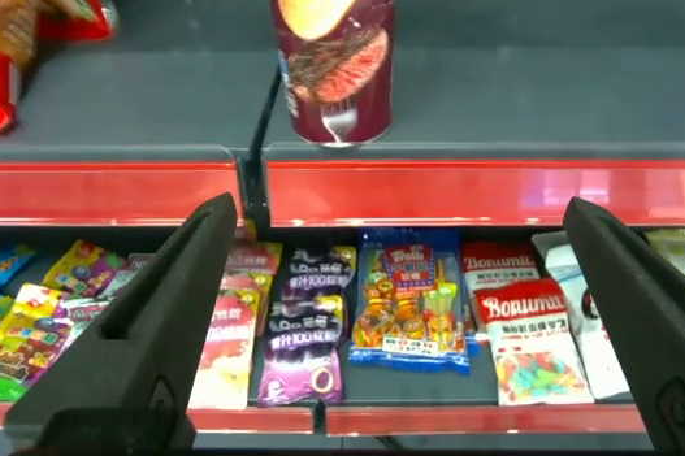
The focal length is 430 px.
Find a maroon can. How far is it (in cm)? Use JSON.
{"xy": [333, 21], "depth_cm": 20.0}
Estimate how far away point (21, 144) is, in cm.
26.0
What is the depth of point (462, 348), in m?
0.56
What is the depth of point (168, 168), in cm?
25.2
